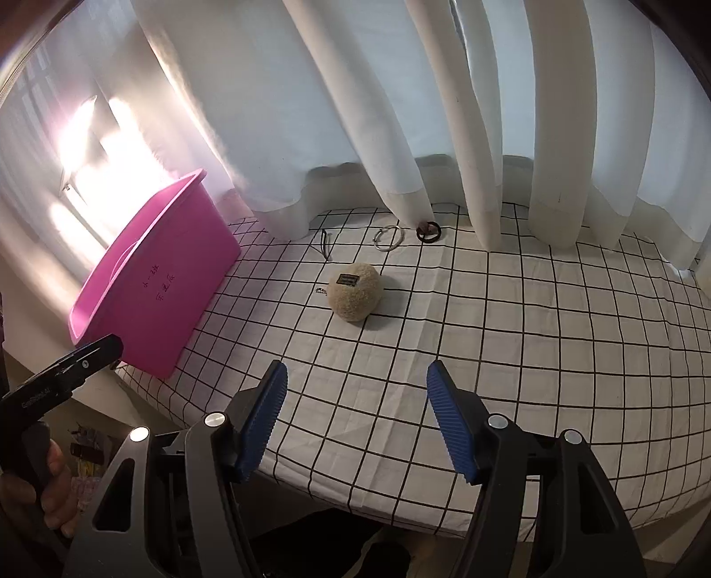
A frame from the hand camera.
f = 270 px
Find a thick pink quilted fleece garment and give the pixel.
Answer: Not found.
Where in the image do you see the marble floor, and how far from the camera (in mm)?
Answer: Not in the image.
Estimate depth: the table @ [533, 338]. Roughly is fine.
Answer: 254 millimeters.
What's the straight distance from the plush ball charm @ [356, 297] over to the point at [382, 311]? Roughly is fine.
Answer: 42 millimeters.
